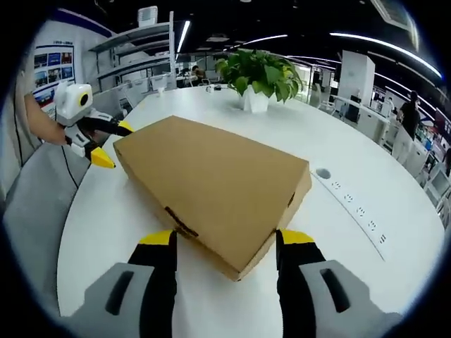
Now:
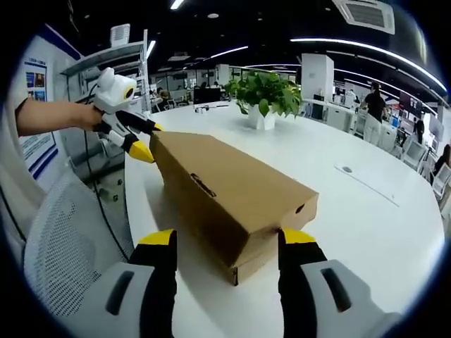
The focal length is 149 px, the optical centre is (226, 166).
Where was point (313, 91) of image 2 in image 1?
[351, 92]
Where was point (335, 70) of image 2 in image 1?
[376, 75]
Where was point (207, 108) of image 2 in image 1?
[218, 88]
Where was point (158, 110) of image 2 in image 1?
[189, 86]
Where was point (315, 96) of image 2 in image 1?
[352, 97]
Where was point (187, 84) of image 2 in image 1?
hidden
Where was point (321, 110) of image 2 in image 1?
[357, 113]
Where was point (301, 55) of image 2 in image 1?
[342, 52]
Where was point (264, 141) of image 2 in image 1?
[236, 123]
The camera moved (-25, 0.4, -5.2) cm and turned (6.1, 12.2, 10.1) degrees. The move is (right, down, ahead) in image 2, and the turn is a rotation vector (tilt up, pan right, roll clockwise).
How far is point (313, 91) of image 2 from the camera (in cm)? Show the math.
In image 1: (351, 92)
Lens distortion: too large to triangulate
Depth ≈ 420.7 cm
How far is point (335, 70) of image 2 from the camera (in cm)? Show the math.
In image 1: (376, 75)
Lens distortion: too large to triangulate
Depth ≈ 392.5 cm
